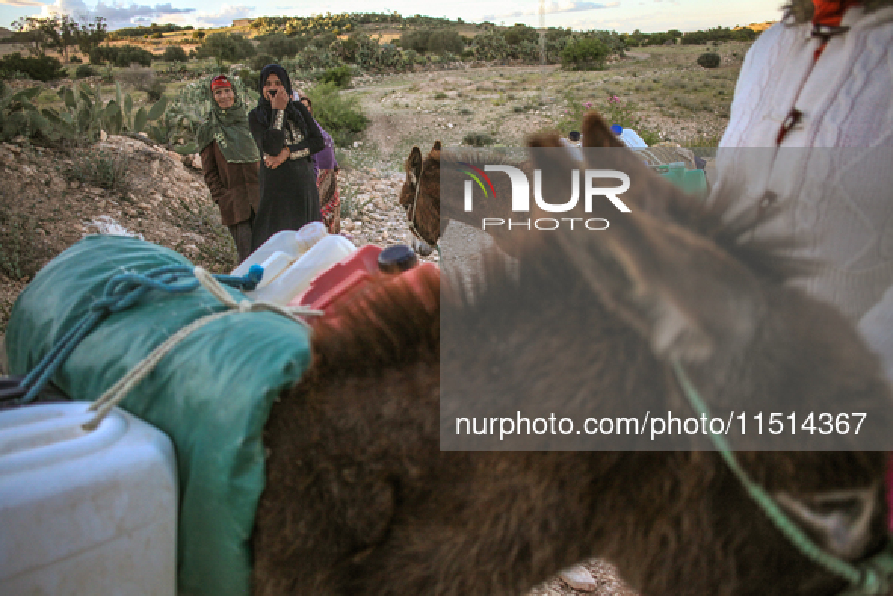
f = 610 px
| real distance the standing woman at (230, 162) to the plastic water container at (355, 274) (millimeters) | 3788 |
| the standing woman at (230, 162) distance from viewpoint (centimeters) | 467.0 |
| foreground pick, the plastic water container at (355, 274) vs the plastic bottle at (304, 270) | plastic water container |
